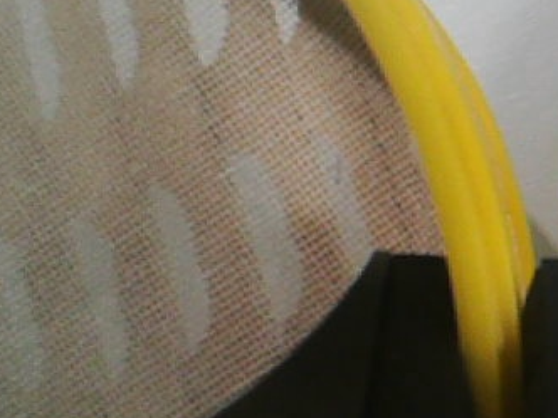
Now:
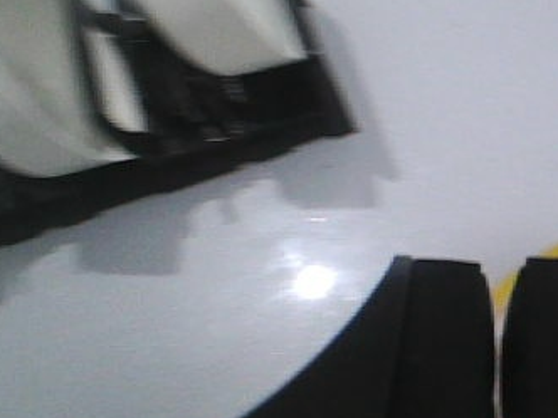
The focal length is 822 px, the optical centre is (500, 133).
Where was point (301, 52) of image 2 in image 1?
out of view
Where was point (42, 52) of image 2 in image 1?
out of view
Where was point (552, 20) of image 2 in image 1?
out of view
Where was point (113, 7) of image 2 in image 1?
out of view
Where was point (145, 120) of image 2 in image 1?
out of view
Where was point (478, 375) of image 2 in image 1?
on the gripper
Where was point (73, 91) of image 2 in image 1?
out of view
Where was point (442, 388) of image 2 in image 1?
on the gripper
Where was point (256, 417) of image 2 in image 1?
on the gripper
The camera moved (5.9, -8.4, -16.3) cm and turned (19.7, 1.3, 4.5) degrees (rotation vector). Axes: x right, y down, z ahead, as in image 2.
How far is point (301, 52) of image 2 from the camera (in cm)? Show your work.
Match in image 1: out of view, so can't triangulate
Depth ≈ 44.8 cm
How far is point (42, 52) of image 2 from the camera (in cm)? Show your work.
Match in image 1: out of view, so can't triangulate
Depth ≈ 43.4 cm
